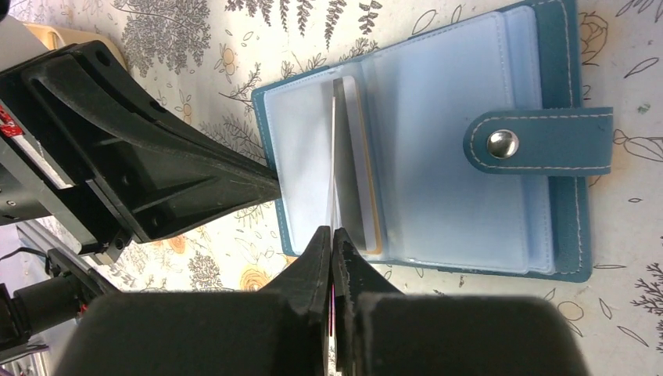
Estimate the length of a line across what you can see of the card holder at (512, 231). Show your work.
Real span ≈ 14.7 cm
Edge pixels: (283, 195), (609, 129)
Span in the image = √((609 - 283)² + (195 - 129)²) = 333 px
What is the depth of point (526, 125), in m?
0.116
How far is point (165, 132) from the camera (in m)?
0.171
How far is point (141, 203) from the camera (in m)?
0.181
